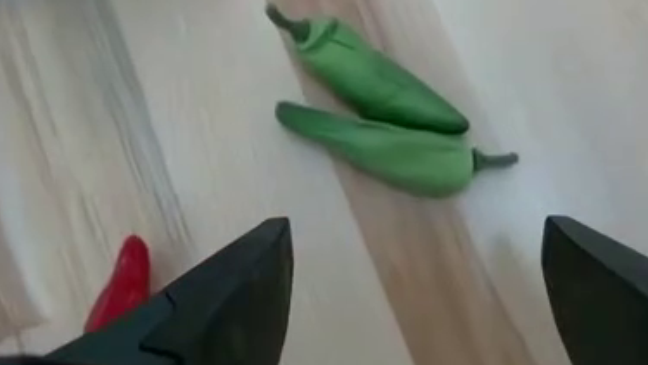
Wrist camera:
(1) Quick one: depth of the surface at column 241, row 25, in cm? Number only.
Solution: 16.5
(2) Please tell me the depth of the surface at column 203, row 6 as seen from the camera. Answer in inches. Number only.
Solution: 6.6
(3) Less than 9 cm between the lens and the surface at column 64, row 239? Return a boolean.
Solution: false
